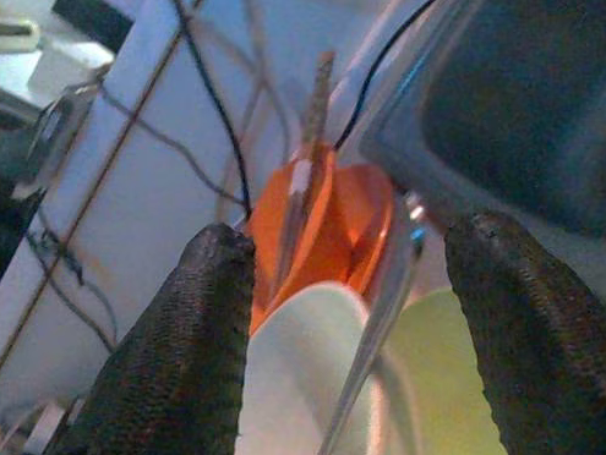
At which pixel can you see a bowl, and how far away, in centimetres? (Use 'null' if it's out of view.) (287, 405), 24 centimetres
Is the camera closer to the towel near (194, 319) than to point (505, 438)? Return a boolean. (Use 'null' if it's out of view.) null
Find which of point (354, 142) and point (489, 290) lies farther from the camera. Of point (354, 142) and point (489, 290), the one farther from the camera is point (354, 142).
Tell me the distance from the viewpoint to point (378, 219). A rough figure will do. Looking through the camera, point (378, 219) is about 35 centimetres away.
